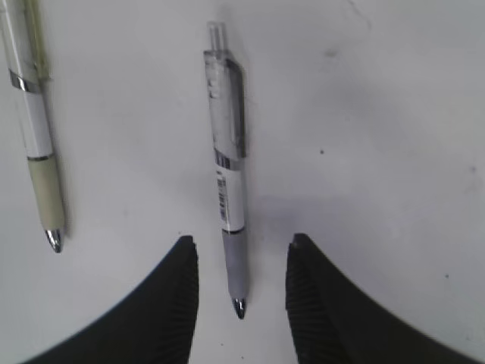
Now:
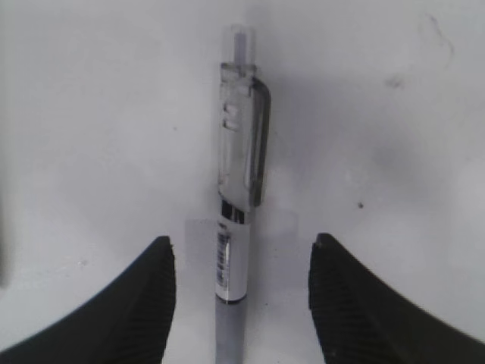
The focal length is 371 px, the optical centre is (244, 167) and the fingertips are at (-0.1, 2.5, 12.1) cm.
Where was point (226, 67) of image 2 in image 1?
[207, 54]
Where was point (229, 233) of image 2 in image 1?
[224, 177]
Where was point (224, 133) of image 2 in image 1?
[211, 102]
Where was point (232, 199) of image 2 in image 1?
[223, 152]
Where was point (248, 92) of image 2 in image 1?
[224, 70]
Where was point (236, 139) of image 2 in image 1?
[220, 105]
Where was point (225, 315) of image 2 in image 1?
[230, 242]
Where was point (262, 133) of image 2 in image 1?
[239, 100]
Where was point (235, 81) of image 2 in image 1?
[214, 63]
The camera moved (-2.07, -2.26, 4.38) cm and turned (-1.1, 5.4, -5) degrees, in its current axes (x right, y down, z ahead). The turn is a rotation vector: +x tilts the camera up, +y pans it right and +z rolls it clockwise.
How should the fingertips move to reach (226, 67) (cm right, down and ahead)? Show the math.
In image 1: (207, 54)
Lens distortion: small
With the camera's turn undone = (207, 54) rotated by (1.1, -5.4, 5) degrees = (182, 40)
Parallax in x = 182 − 226 = -44 px
Pixels from centre = 182 − 244 = -62 px
Depth = (focal length × move right − pixels from centre × move ahead) / parallax = (371 × (-2.07) − (-62) × 4.38) / (-44) = (-767.97 − (-271.56)) / (-44) = -496.41 / (-44) = 11.3 cm
Right of the camera = (x − centre x) × depth / focal length = (226 − 244) × 11.3 / 371 = -0.5 cm
Down from the camera = (y − centre y) × depth / focal length = (67 − 167) × 11.3 / 371 = -3.0 cm
Offset = (right, down, depth) − fingertips = (-0.5, -3.0, 11.3) − (-0.1, 2.5, 12.1) = (-0.4, -5.5, -0.8) cm
Between the fingers? no
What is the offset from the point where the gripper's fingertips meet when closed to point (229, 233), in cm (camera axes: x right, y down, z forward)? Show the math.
In image 1: (224, 177)
Lens distortion: small
With the camera's turn undone = (224, 177) rotated by (1.1, -5.4, 5) degrees = (188, 167)
Parallax in y = 167 − 233 = -66 px
Pixels from centre = 167 − 167 = 0 px
Depth = (focal length × move down − pixels from centre × move ahead) / parallax = (371 × (-2.26) − 0 × 4.38) / (-66) = (-838.46 − 0) / (-66) = -838.46 / (-66) = 12.7 cm
Right of the camera = (x − centre x) × depth / focal length = (229 − 244) × 12.7 / 371 = -0.5 cm
Down from the camera = (y − centre y) × depth / focal length = (233 − 167) × 12.7 / 371 = 2.3 cm
Offset = (right, down, depth) − fingertips = (-0.5, 2.3, 12.7) − (-0.1, 2.5, 12.1) = (-0.4, -0.2, 0.6) cm
Between the fingers? maybe
